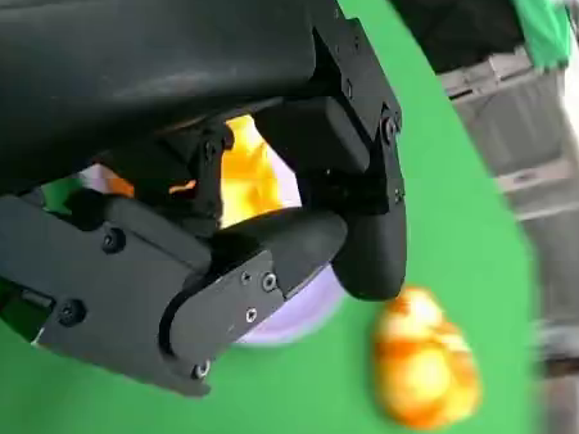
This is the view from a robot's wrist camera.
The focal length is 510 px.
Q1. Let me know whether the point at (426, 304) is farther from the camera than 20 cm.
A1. Yes

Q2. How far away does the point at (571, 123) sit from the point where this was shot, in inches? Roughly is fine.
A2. Roughly 43 in

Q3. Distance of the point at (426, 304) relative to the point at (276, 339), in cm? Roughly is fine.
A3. Roughly 15 cm

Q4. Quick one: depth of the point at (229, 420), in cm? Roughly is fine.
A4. Roughly 24 cm

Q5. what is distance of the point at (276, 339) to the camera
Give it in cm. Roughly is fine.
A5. Roughly 26 cm

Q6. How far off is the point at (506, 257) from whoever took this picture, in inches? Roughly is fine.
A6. Roughly 24 in

